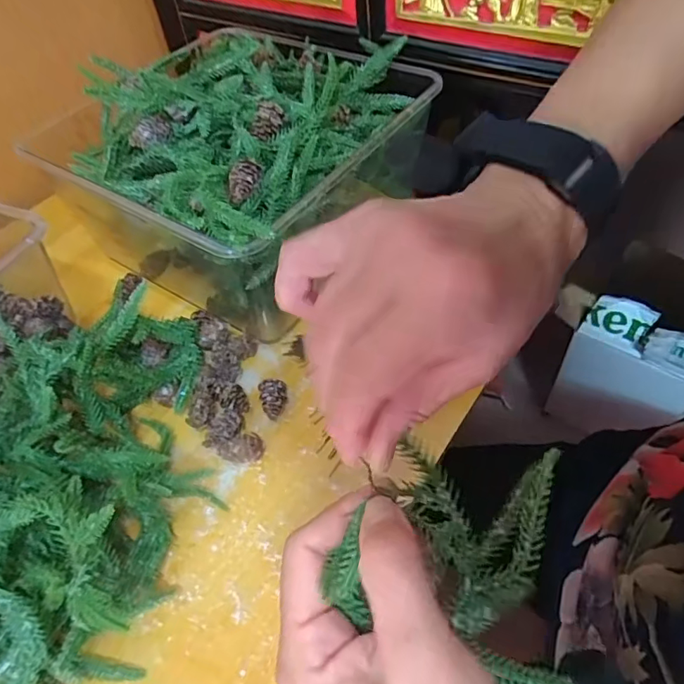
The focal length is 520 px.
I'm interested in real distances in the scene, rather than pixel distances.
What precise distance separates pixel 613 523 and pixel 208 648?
0.915 feet

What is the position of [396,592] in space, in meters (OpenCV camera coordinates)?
(0.018, 0.082, 0.169)

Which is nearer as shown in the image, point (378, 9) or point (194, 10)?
point (378, 9)

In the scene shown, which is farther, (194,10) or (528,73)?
(194,10)

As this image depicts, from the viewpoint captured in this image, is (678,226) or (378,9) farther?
(678,226)

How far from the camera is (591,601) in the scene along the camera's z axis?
330 millimetres

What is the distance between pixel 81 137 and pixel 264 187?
427 mm

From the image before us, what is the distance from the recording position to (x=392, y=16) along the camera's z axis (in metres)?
0.500

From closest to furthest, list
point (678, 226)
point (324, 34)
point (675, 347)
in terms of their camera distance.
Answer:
1. point (324, 34)
2. point (675, 347)
3. point (678, 226)

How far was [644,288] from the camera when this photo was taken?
0.850m

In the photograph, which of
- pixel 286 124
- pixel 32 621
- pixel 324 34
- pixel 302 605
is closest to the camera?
pixel 302 605

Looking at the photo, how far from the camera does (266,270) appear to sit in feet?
1.345

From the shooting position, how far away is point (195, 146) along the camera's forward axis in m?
0.442

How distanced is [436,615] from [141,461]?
25.3 centimetres

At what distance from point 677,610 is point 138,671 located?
1.037 feet

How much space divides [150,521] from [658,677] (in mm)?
325

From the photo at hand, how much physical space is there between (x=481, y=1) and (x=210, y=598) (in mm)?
528

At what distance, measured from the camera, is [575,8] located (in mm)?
419

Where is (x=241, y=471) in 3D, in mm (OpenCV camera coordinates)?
(-80, 102, 411)

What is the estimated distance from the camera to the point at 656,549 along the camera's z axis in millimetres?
293

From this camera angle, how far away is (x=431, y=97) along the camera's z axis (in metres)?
0.477

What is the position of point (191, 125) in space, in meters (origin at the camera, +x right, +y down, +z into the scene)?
(-0.127, -0.182, 0.436)

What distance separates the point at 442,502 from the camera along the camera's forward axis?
0.211 meters
